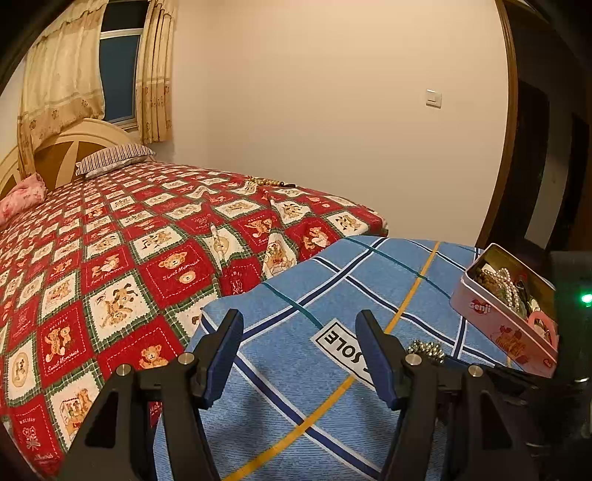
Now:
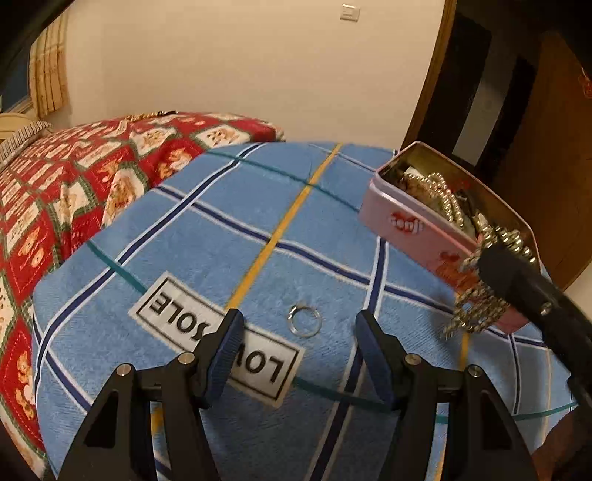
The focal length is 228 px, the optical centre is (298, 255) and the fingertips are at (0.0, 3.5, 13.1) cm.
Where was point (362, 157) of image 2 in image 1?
[452, 254]
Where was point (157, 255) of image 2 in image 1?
[326, 306]
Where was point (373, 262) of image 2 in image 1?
[457, 332]
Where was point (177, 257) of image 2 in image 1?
[340, 310]
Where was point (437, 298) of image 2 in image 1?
[495, 358]
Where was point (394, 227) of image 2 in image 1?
[472, 309]
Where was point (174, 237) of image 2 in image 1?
[337, 297]
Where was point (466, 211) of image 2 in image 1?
[522, 298]
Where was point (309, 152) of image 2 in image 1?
[418, 250]
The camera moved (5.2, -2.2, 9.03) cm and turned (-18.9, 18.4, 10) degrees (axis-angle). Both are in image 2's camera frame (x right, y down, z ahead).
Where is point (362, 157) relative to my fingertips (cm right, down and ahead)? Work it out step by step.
Same point in image 1: (452, 254)
Lens distortion: too large to triangulate
Estimated depth ≈ 26.5 cm
Right of the camera ≈ 8.2 cm
Down from the camera ≈ -12.6 cm
From the fingertips = (right, down, depth) - fingertips = (8.2, -12.6, 26.5) - (0.0, 3.5, 13.1) = (8.2, -16.1, 13.4) cm
If I closed now, would that point be between the fingertips? no
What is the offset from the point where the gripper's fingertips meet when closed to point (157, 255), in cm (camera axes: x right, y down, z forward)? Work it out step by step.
Same point in image 1: (326, 306)
Lens distortion: too large to triangulate
Estimated depth ≈ 12.9 cm
Right of the camera ≈ -9.3 cm
Down from the camera ≈ 0.0 cm
From the fingertips = (right, down, depth) - fingertips = (-9.3, 0.0, 12.9) - (0.0, 3.5, 13.1) = (-9.3, -3.5, -0.2) cm
If I closed now, would that point be between the fingertips? no
